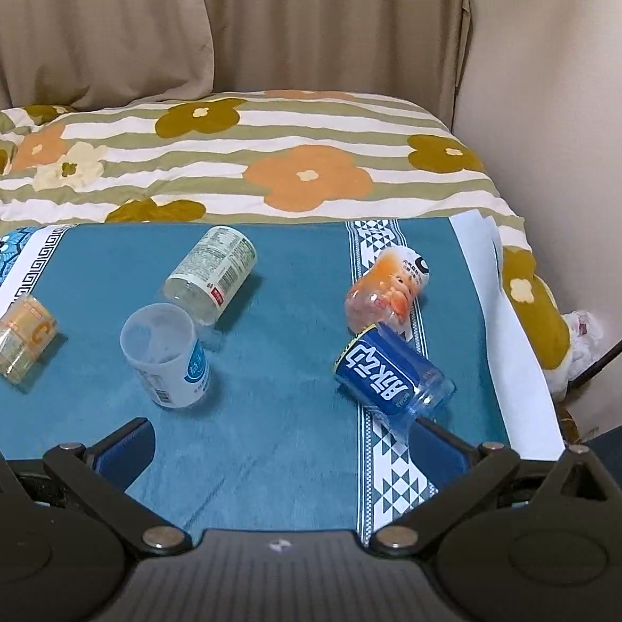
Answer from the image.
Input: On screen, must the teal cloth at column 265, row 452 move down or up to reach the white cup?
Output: up
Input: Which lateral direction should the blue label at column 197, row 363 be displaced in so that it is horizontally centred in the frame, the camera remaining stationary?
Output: right
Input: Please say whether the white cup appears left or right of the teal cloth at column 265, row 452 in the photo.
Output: left
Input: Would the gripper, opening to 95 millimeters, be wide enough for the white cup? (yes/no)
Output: yes
